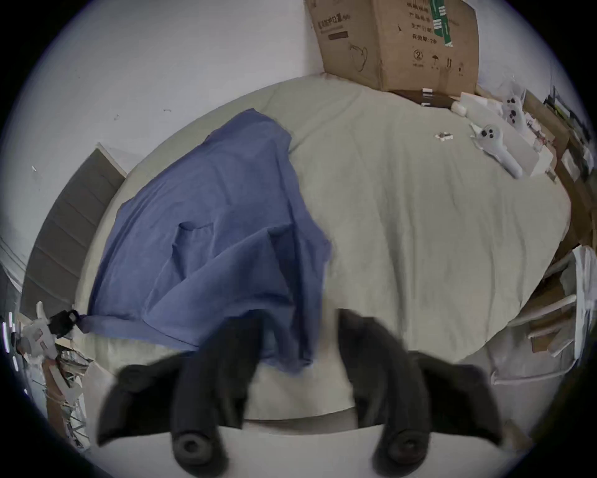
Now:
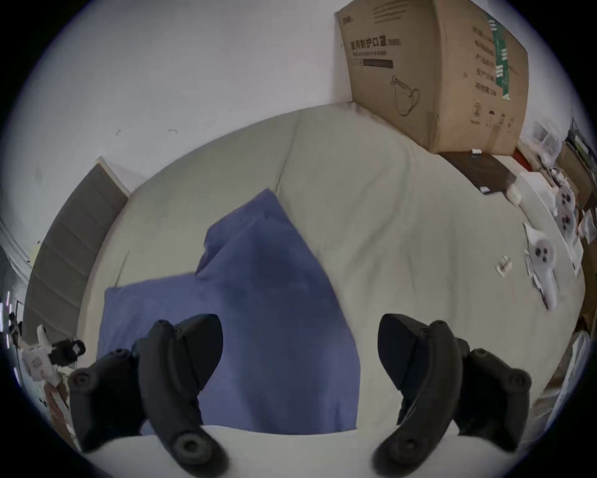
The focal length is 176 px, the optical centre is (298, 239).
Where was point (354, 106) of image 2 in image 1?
[325, 75]
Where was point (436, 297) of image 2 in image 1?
[375, 142]
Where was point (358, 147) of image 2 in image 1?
[321, 93]
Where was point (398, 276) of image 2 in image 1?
[341, 136]
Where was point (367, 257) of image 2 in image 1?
[319, 132]
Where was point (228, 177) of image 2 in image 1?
[220, 126]
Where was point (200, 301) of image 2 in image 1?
[195, 185]
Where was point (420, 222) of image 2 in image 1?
[361, 116]
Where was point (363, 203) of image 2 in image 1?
[319, 113]
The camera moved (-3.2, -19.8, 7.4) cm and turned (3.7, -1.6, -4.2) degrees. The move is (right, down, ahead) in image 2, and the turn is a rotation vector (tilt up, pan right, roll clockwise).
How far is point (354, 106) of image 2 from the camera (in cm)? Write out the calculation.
In image 1: (325, 75)
Lens distortion: too large to triangulate
Depth by eye ≈ 60.3 cm
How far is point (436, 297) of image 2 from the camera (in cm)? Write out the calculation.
In image 1: (375, 142)
Lens distortion: too large to triangulate
Depth by eye ≈ 16.6 cm
